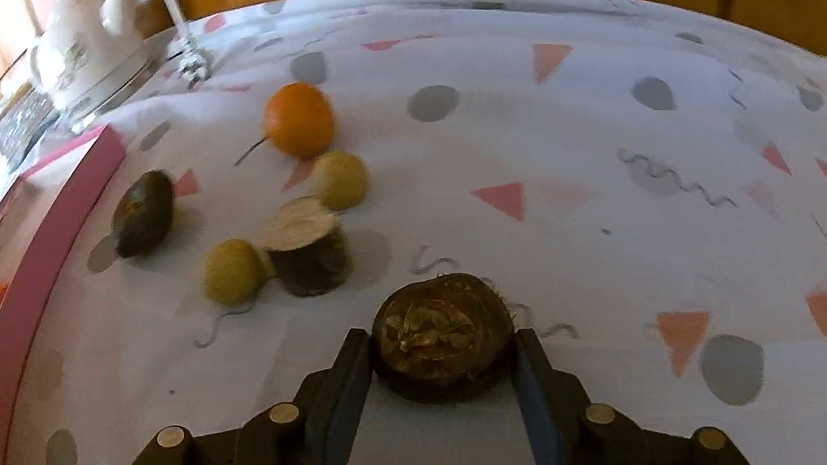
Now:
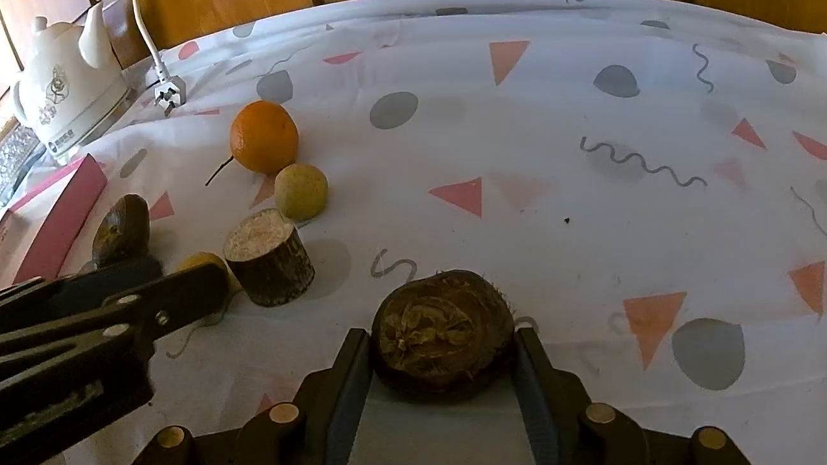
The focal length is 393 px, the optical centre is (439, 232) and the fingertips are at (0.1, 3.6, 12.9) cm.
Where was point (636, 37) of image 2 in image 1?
[674, 51]
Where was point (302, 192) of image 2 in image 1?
[343, 182]
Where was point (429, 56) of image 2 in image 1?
[471, 51]
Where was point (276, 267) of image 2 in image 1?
[316, 258]
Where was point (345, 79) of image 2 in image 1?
[382, 66]
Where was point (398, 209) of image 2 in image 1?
[440, 207]
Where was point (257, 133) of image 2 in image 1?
[295, 116]
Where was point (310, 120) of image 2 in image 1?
[347, 106]
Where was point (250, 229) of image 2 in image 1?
[290, 217]
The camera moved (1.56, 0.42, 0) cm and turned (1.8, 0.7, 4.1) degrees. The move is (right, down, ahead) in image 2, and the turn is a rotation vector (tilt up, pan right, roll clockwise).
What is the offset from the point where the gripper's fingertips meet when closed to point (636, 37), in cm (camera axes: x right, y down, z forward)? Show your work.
In image 1: (674, 51)
Lens distortion: too large to triangulate
Depth ≈ 20.8 cm
Right of the camera ≈ 12.8 cm
Down from the camera ≈ -12.7 cm
Offset = (right, down, depth) - fingertips = (12.8, -12.7, 20.8) - (0.1, 3.6, 12.9) = (12.7, -16.3, 7.9) cm
Between the fingers? no
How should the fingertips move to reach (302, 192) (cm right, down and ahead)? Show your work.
In image 1: (343, 182)
Lens distortion: too large to triangulate
Depth ≈ 16.7 cm
Right of the camera ≈ -6.1 cm
Down from the camera ≈ -1.8 cm
Offset = (right, down, depth) - fingertips = (-6.1, -1.8, 16.7) - (0.1, 3.6, 12.9) = (-6.2, -5.4, 3.8) cm
Between the fingers? no
